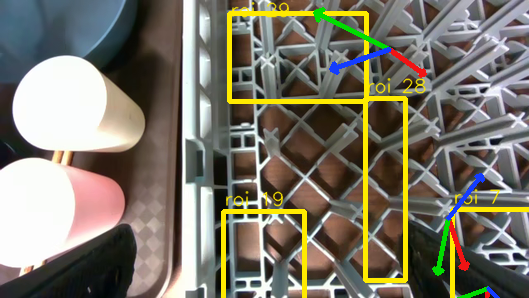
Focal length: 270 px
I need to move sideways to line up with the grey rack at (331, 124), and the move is 2.7 inches right.
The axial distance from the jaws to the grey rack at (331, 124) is 7.2 inches.
